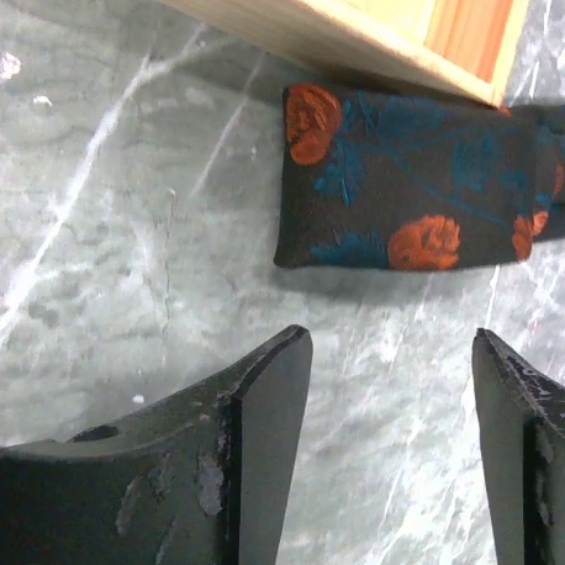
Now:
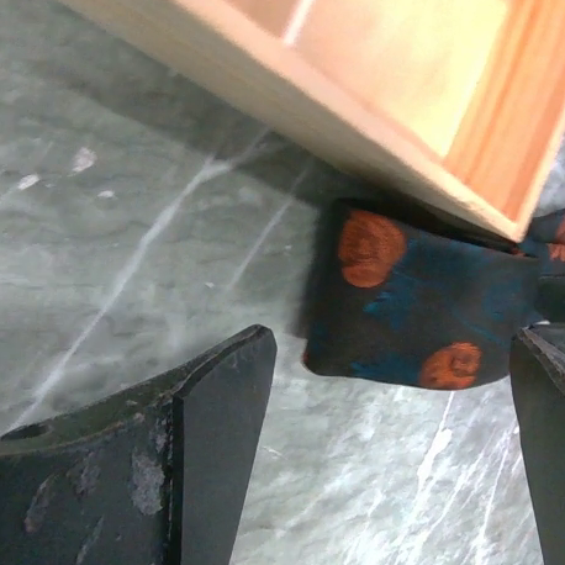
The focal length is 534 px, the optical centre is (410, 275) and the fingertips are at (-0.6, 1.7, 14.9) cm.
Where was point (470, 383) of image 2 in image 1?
[453, 263]
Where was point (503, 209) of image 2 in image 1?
[476, 71]
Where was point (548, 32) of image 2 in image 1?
out of view
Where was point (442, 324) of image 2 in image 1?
[404, 195]
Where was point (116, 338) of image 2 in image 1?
[81, 246]
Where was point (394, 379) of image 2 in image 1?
[362, 262]
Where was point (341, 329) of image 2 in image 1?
[299, 217]
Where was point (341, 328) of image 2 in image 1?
[298, 215]
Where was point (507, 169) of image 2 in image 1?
[479, 30]
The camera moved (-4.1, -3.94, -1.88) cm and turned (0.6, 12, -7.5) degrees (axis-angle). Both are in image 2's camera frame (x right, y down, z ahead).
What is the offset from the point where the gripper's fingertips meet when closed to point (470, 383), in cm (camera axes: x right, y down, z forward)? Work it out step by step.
Match in image 1: (453, 263)
Lens distortion: small
Corrected for the turn = (453, 263) rotated by (-0.6, -12, 7.5) degrees = (342, 267)
Parallax in x = 342 − 470 = -128 px
Pixels from centre = 342 − 410 = -68 px
Depth = (focal length × move right − pixels from centre × move ahead) / parallax = (534 × (-4.1) − (-68) × (-1.88)) / (-128) = (-2189.4 − 127.84) / (-128) = -2317.24 / (-128) = 18.1 cm
Right of the camera = (x − centre x) × depth / focal length = (470 − 410) × 18.1 / 534 = 2.0 cm
Down from the camera = (y − centre y) × depth / focal length = (383 − 275) × 18.1 / 534 = 3.7 cm
From the fingertips = (right, down, depth) − fingertips = (2.0, 3.7, 18.1) − (-0.6, 1.7, 14.9) = (2.6, 2.0, 3.2) cm
Between the fingers? no
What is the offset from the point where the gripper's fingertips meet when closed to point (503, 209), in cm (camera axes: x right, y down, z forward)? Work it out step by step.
Match in image 1: (476, 71)
Lens distortion: small
Corrected for the turn = (476, 71) rotated by (-0.6, -12, 7.5) degrees = (389, 82)
Parallax in y = 82 − 209 = -127 px
Pixels from centre = 82 − 275 = -193 px
Depth = (focal length × move down − pixels from centre × move ahead) / parallax = (534 × (-3.94) − (-193) × (-1.88)) / (-127) = (-2103.96 − 362.84) / (-127) = -2466.8 / (-127) = 19.4 cm
Right of the camera = (x − centre x) × depth / focal length = (503 − 410) × 19.4 / 534 = 3.4 cm
Down from the camera = (y − centre y) × depth / focal length = (209 − 275) × 19.4 / 534 = -2.4 cm
From the fingertips = (right, down, depth) − fingertips = (3.4, -2.4, 19.4) − (-0.6, 1.7, 14.9) = (4.0, -4.1, 4.5) cm
Between the fingers? no
